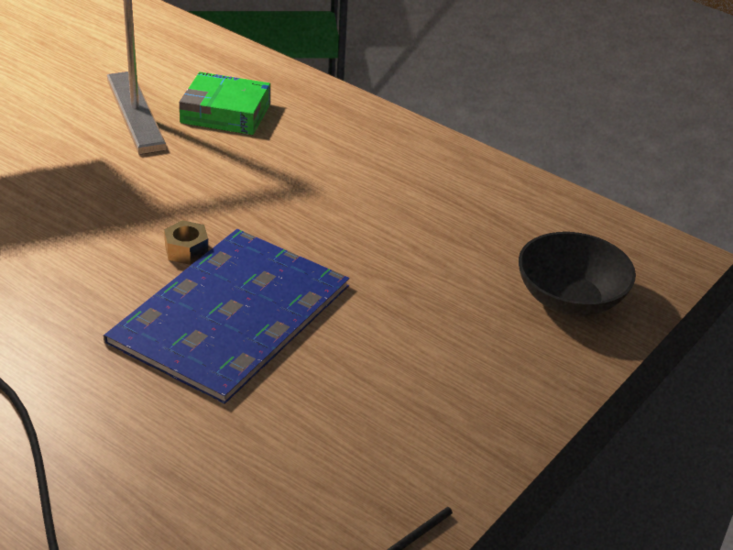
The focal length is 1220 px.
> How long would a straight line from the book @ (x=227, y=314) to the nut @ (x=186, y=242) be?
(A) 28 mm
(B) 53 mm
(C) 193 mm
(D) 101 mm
D
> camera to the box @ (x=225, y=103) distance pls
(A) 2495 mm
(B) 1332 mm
B
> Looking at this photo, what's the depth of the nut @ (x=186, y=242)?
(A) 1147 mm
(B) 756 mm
A
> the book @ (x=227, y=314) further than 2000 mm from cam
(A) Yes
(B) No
B
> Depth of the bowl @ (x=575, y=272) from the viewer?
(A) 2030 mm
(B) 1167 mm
B
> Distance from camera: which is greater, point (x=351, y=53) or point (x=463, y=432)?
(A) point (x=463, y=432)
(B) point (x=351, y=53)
B
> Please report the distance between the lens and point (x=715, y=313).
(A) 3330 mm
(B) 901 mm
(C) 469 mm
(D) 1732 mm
B
